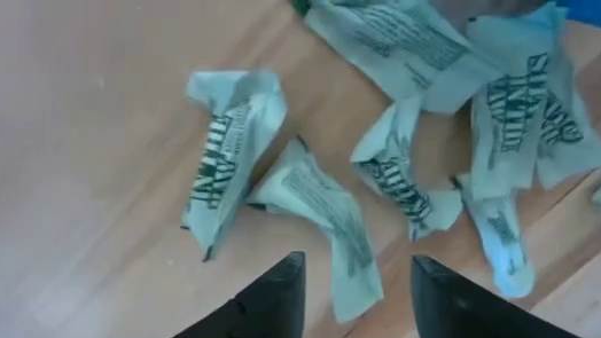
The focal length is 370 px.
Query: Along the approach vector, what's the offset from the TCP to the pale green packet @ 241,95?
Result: 0.009 meters.
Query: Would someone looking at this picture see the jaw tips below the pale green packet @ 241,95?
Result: Yes.
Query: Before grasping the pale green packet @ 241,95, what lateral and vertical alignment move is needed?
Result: Left: 0.034 meters, up: 0.050 meters.
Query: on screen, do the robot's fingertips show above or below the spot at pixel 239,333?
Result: Above.
